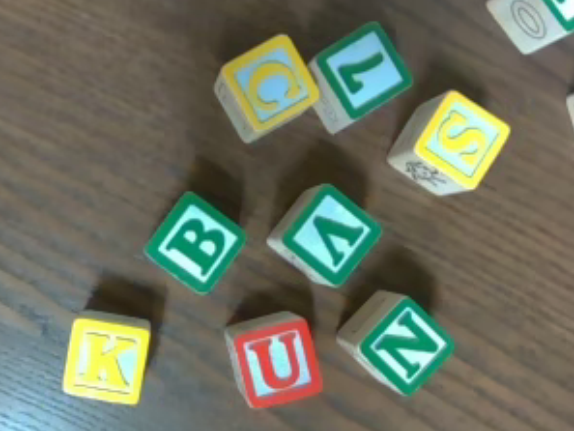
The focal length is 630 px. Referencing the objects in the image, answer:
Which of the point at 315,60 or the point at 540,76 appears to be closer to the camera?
the point at 315,60

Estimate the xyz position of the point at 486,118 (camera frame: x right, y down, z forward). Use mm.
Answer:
(76, -37, 268)

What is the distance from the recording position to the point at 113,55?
26.7cm

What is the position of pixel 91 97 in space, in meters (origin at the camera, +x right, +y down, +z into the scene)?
(-0.084, -0.051, 0.264)

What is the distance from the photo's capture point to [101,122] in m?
0.27

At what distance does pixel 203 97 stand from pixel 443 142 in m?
0.10

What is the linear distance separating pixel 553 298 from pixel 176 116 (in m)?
0.19

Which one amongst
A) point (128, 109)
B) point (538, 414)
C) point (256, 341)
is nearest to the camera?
point (256, 341)

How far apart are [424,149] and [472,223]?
0.05 metres

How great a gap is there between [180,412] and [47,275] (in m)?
0.08

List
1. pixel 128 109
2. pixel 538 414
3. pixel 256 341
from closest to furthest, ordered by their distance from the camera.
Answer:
pixel 256 341, pixel 128 109, pixel 538 414

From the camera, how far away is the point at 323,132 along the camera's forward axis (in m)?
0.28

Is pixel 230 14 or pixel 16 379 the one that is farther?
pixel 230 14

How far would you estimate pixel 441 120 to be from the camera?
26.4 cm

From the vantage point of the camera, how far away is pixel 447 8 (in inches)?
11.82

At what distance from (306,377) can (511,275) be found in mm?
111

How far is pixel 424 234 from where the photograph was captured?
293mm

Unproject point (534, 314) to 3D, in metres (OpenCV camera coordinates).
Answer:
(0.108, 0.045, 0.302)

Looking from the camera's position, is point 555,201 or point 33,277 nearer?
point 33,277

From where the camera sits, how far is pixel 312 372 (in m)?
0.25

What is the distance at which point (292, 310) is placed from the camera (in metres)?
0.28

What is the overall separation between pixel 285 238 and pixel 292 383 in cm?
5.7

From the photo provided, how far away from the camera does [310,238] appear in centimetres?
25.0
